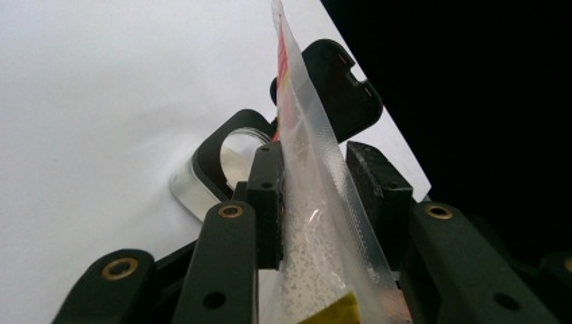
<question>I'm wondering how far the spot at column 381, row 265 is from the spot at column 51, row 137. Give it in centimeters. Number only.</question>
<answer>25.6</answer>
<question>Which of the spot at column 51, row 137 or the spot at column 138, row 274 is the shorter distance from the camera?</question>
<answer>spot at column 138, row 274</answer>
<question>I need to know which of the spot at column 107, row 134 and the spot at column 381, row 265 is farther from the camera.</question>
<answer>spot at column 107, row 134</answer>
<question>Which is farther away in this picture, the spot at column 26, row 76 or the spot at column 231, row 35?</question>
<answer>spot at column 231, row 35</answer>
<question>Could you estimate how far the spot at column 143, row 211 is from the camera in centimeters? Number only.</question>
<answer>24.3</answer>
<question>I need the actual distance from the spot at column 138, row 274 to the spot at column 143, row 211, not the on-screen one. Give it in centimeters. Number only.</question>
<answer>20.8</answer>
